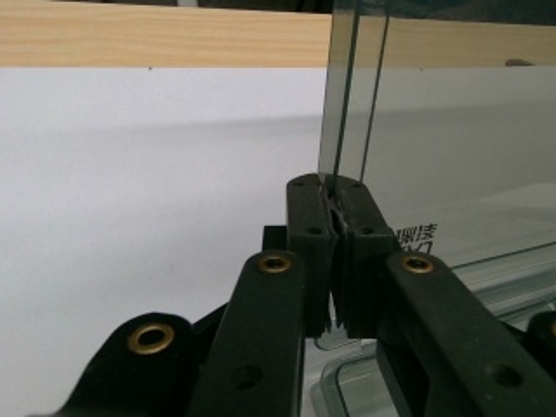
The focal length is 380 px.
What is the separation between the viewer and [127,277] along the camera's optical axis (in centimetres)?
16.7

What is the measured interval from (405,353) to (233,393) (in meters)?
0.036

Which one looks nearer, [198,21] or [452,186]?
[452,186]

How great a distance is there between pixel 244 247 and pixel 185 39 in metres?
0.191

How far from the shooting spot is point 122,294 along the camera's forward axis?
0.162 m

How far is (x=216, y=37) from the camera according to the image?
29.9 cm

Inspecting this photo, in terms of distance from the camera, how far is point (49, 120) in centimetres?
20.4

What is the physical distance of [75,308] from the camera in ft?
0.514

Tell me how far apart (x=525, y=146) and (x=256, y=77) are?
17.3cm

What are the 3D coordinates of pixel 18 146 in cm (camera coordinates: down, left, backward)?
(-3.0, 12.8, -19.2)

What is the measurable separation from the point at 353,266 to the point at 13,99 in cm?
21.4

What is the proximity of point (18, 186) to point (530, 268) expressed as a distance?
23.7cm

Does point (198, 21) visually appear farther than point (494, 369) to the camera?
Yes

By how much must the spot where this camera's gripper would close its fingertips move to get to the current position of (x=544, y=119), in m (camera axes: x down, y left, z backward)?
(-0.025, -0.078, -0.013)

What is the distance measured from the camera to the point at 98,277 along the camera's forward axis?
165 millimetres

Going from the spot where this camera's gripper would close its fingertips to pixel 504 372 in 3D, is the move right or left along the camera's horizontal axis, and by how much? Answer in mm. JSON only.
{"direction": "right", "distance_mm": 19}

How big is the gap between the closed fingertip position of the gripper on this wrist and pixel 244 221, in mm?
89

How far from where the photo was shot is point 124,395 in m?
0.051

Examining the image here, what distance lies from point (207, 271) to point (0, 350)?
80 millimetres

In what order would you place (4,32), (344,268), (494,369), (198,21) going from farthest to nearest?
(198,21) → (4,32) → (344,268) → (494,369)

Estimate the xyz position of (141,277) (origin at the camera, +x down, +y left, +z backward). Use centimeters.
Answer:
(3.0, 5.9, -16.8)

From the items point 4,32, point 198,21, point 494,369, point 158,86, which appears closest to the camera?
point 494,369

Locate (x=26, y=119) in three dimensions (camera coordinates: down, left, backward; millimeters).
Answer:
(-47, 130, -202)

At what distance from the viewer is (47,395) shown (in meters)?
0.140

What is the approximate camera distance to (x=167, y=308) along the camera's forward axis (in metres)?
0.162

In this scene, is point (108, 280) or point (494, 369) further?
point (108, 280)

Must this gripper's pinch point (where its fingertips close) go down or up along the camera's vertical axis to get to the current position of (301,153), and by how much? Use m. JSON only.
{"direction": "up", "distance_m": 0.027}
